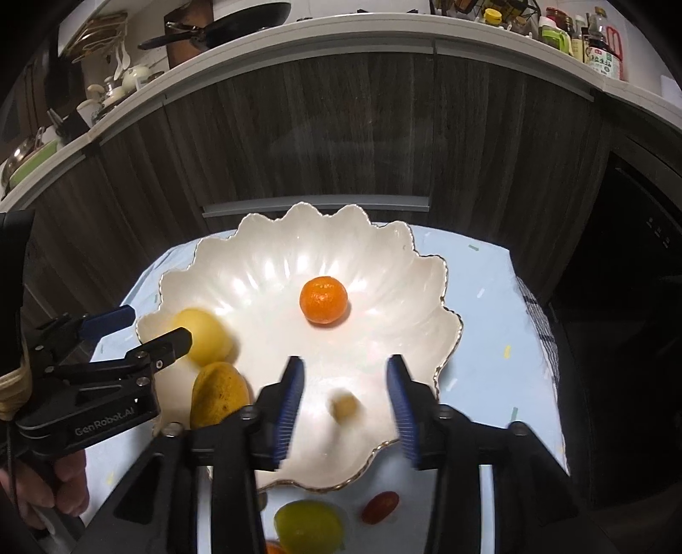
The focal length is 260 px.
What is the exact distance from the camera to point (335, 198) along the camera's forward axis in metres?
0.545

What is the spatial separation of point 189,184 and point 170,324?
512 mm

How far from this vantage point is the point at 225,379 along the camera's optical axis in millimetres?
183

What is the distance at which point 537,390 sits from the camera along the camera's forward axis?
17.3 cm

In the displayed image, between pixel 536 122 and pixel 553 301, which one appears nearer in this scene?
pixel 536 122

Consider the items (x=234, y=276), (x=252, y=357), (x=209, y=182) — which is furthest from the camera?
(x=209, y=182)

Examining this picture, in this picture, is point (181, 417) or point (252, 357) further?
point (252, 357)

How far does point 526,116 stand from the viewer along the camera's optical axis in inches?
12.56

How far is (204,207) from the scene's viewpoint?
0.608m

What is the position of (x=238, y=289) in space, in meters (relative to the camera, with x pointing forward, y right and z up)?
(0.284, -0.121, 0.005)

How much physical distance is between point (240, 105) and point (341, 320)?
1.572 feet

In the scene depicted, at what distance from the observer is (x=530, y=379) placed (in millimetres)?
182

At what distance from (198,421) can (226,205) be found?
0.581 metres

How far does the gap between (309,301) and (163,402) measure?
6.23 inches

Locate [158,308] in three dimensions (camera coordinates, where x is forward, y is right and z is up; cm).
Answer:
(21.8, -18.8, -1.5)

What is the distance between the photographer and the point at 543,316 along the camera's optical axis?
0.781 feet

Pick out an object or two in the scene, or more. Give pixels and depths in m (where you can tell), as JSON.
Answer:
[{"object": "white scalloped bowl", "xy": [264, 239], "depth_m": 0.292}, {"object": "green apple", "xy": [309, 526]}, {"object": "big yellow citrus", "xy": [204, 338], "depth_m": 0.199}, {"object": "red cherry tomato", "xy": [381, 506], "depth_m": 0.134}, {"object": "brown-yellow pear", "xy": [218, 394], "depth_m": 0.170}, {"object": "small mandarin", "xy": [324, 301], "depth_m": 0.232}]

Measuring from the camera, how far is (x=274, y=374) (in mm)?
222
